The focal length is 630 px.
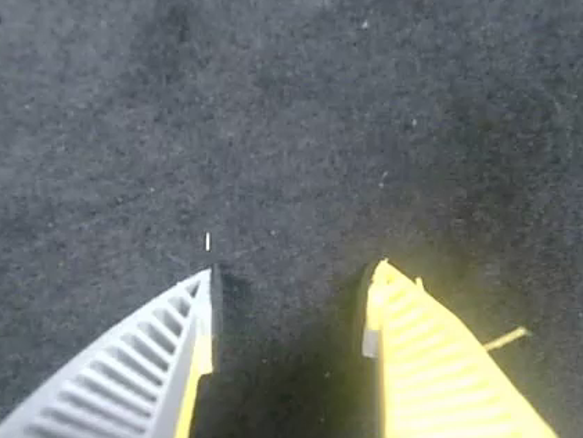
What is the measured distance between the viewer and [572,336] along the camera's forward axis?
14.0cm

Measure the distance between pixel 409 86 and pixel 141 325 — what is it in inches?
2.57

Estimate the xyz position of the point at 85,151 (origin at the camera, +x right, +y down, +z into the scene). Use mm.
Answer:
(-38, -12, 114)

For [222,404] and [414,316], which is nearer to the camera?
[414,316]

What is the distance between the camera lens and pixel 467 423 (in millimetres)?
88

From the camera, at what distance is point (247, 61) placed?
11.5 centimetres

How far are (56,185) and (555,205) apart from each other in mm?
99

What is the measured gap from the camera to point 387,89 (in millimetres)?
119

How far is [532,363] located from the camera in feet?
0.459

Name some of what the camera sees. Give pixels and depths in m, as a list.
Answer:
- black cloth-covered counter (136, 42): 0.110 m

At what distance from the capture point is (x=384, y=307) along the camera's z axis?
11.1 cm

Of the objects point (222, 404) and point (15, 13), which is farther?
point (222, 404)

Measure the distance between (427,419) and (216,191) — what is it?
5.7 cm

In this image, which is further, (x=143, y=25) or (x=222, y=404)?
(x=222, y=404)

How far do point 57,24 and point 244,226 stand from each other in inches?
1.94

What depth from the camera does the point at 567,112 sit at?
127 millimetres

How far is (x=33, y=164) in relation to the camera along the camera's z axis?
0.373 ft

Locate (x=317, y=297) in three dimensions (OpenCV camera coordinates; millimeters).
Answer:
(5, 16, 128)
